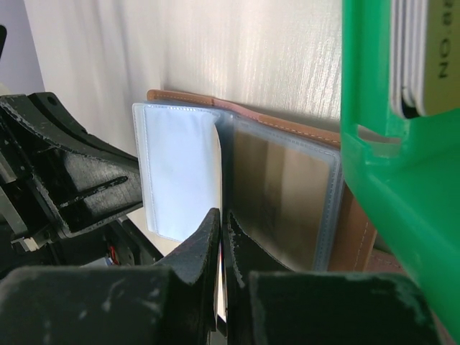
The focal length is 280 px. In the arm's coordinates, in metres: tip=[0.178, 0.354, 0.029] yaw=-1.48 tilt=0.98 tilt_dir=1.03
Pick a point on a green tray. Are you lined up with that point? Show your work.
Green tray: pixel (403, 179)
Where the gripper would land if lowered straight down: (245, 204)
Gap right in the picture ≈ 0.084 m
Gap up in the picture ≈ 0.049 m
Picture right, in the arm's axes = (cos(yaw), sin(yaw)) = (cos(-1.48), sin(-1.48)) = (0.091, -0.996)
Picture up, in the arm's axes = (-sin(yaw), cos(yaw)) = (0.996, 0.091)
Move = gap right × picture right + gap up × picture up = 0.084 × (0.091, -0.996) + 0.049 × (0.996, 0.091) = (0.056, -0.079) m
New position = tip + move = (0.178, 0.354) + (0.056, -0.079) = (0.234, 0.275) m
Distance to move = √(0.056² + (-0.079)²) = 0.097 m
Lined up (within 0.02 m)? 0.097 ≥ 0.02, so no
